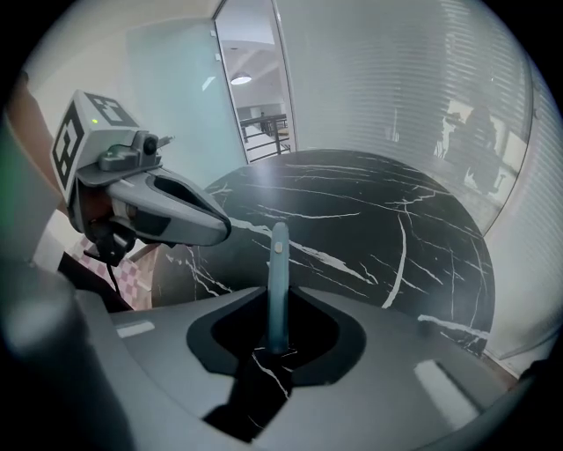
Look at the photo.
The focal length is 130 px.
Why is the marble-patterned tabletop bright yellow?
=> It's black with white veins.
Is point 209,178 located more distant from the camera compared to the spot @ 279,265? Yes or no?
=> Yes
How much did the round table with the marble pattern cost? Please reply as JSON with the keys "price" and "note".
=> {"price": null, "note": "The photo doesn't show what the table cost, so I can't tell."}
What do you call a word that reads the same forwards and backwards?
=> A palindrome.
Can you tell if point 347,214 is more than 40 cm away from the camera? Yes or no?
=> No
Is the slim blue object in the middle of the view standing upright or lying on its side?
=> It appears upright in the view.
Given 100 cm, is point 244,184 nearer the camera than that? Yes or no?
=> Yes
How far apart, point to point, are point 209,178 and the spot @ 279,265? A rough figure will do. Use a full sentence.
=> A straight line from point 209,178 to the spot @ 279,265 would be 166 cm long.
